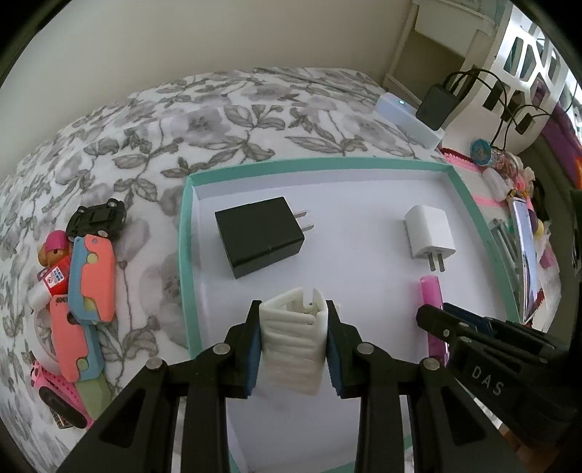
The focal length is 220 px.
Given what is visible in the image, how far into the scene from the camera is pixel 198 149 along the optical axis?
0.209m

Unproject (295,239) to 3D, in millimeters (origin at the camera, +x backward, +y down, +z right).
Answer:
(-145, -7, 4)

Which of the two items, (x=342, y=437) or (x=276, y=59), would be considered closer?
(x=342, y=437)

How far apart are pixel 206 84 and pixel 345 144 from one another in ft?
0.830

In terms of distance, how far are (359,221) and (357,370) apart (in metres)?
0.141

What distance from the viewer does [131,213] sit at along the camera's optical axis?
0.558 feet

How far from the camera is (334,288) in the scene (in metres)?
0.161

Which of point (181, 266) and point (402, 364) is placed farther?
point (181, 266)

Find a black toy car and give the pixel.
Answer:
(96, 218)

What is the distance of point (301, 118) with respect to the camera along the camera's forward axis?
0.801ft

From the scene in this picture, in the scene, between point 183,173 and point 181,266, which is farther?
point 183,173

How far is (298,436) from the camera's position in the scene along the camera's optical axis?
0.373 ft

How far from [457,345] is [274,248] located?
0.402ft

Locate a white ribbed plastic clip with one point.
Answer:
(291,338)

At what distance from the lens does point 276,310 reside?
0.321 feet

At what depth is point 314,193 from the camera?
19.5cm

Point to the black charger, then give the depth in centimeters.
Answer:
(260, 237), 14.0 centimeters

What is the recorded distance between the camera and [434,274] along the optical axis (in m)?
0.176

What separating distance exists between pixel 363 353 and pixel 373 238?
0.128 meters

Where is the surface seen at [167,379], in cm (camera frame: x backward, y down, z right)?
(-6.3, 4.7, -4.5)

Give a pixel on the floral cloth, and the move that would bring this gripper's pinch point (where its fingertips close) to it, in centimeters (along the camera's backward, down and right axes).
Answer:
(218,120), offset (-9.5, -19.0, -8.6)

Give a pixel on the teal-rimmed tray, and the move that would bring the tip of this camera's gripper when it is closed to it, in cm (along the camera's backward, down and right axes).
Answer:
(187, 254), offset (-0.8, -3.2, -6.8)
